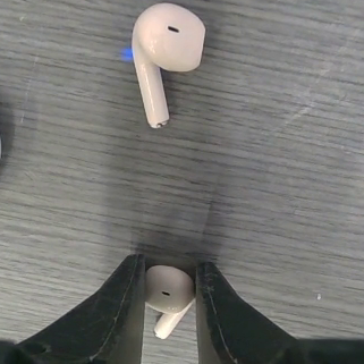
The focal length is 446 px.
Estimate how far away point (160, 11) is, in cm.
10.3
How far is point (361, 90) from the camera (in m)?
0.12
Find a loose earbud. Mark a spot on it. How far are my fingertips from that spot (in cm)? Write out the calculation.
Where the fingertips would meet: at (169, 274), depth ~ 14.9 cm
Loose earbud: at (167, 45), depth ~ 10.5 cm
Forward = object depth - fingertip depth = 10.5 - 14.9 = -4.4 cm
Right of the fingertips ~ 0.0 cm
Down from the fingertips ~ -5.9 cm
Straight-line distance = sqrt(forward**2 + right**2 + down**2) = sqrt((-4.4)**2 + 0.0**2 + (-5.9)**2) = 7.4 cm
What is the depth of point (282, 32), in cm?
11.3
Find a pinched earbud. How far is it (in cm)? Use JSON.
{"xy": [167, 287], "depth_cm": 14.7}
